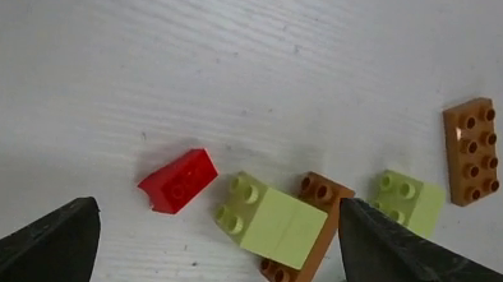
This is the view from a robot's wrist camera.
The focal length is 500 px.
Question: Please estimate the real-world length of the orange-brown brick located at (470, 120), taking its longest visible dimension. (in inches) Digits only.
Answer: 2.5

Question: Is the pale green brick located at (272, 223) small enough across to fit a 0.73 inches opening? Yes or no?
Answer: no

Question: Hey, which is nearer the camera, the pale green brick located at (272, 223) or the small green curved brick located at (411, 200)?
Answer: pale green brick

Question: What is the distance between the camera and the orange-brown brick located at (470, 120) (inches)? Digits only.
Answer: 11.9

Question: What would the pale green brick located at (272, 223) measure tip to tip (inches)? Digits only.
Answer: 1.9

